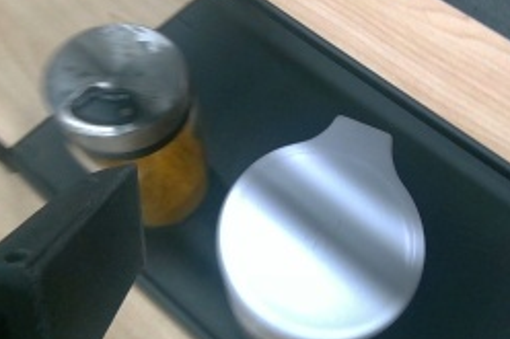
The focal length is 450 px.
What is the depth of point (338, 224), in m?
0.196
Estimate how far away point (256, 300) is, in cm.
17.9
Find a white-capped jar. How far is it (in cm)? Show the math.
Position in the image: (321, 235)
Endpoints: (223, 274), (415, 205)
Apparent size = √((415 − 223)² + (274 − 205)²) = 204 px
Physical size ≈ 9.0 cm
Depth = focal length × physical size ÷ apparent size = 450 × 9.0 ÷ 204 = 19.9 cm
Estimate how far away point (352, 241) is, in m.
0.192
